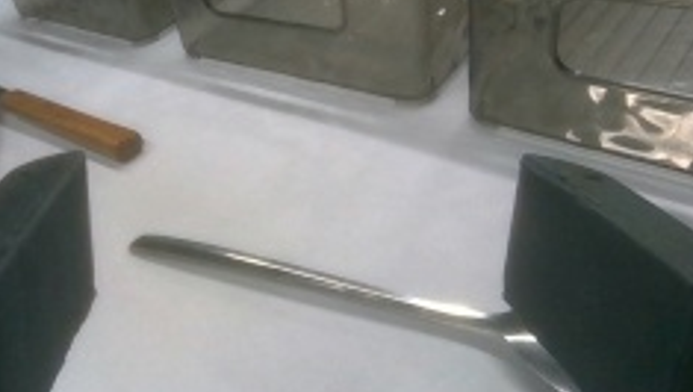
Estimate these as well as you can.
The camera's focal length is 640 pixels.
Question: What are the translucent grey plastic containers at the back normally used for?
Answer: They are normally used for storing and organising items.

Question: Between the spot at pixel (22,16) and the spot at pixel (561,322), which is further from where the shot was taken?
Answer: the spot at pixel (22,16)

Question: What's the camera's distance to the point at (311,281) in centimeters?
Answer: 21.4 cm

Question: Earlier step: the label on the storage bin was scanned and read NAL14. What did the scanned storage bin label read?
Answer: The label read NAL14.

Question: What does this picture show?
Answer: Two dark gripper fingers are over a white surface with a shiny metal utensil, a wooden handle and several translucent grey plastic bins.

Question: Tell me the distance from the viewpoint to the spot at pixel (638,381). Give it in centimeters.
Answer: 8.3 cm

